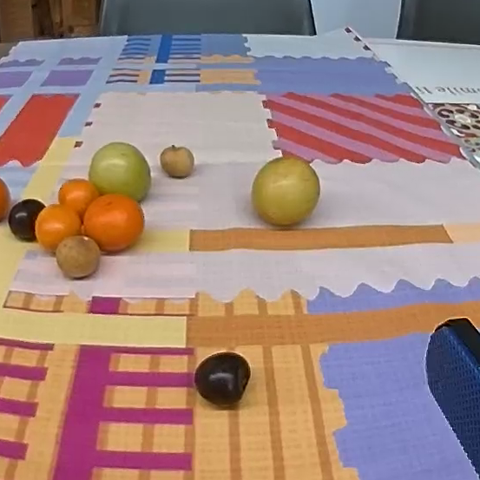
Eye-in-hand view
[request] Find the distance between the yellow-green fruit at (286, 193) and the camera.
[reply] It's about 366 millimeters away.
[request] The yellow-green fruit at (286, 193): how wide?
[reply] Roughly 48 millimeters.
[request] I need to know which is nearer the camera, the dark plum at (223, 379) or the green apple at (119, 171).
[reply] the dark plum
